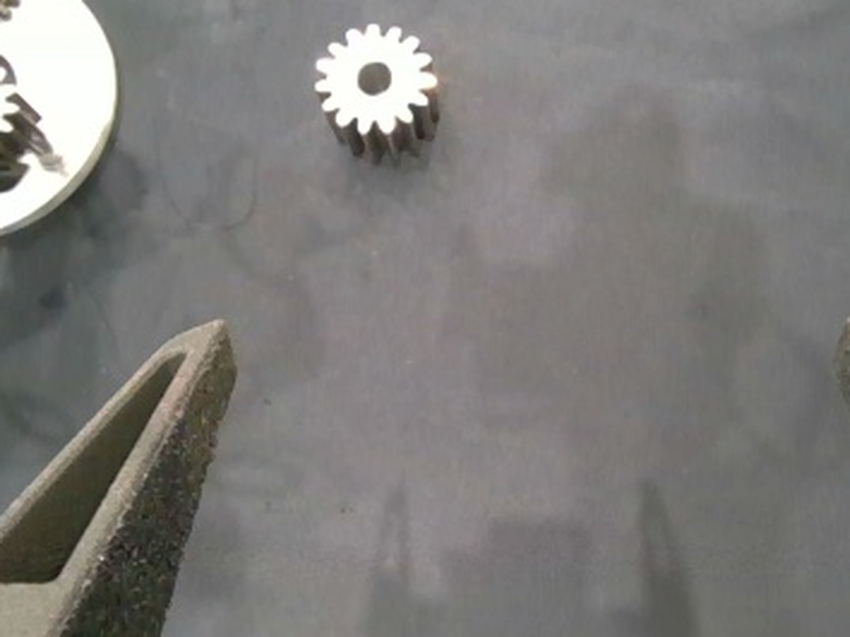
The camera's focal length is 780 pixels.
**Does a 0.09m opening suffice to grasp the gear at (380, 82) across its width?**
yes

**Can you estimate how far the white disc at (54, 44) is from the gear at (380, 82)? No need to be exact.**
Estimated: 0.17m.

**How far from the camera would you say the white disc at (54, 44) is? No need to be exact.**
0.37m.

